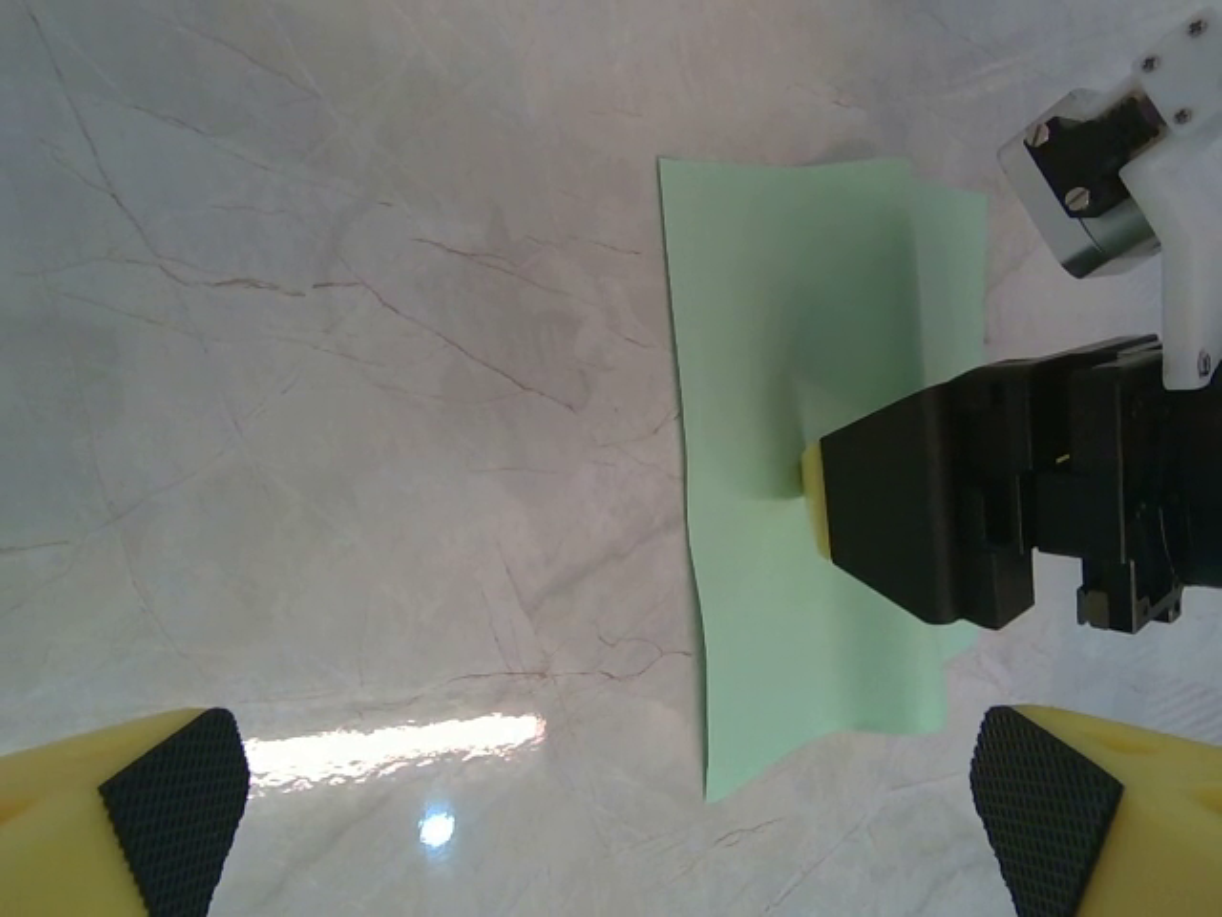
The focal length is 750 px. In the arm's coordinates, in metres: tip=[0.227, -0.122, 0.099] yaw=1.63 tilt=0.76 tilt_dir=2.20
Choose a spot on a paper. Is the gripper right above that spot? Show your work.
Paper: at (829, 281)
Spot straight below the gripper: (356, 607)
Gap right in the image: about 0.157 m
Gap up in the image: about 0.081 m
Image right, in the arm's axes = (cos(yaw), sin(yaw)) = (cos(1.63), sin(1.63)) = (-0.059, 0.998)
Image up, in the arm's axes = (-sin(yaw), cos(yaw)) = (-0.998, -0.059)
Move = gap right * image right + gap up * image up = 0.157 * (-0.059, 0.998) + 0.081 * (-0.998, -0.059) = (-0.090, 0.152) m
Goal = tip + move = (0.227, -0.122) + (-0.090, 0.152) = (0.137, 0.030) m
Length of the move = sqrt((-0.090)^2 + 0.152^2) = 0.177 m
Lined up (within 0.02 m)? 0.177 >= 0.02, so no
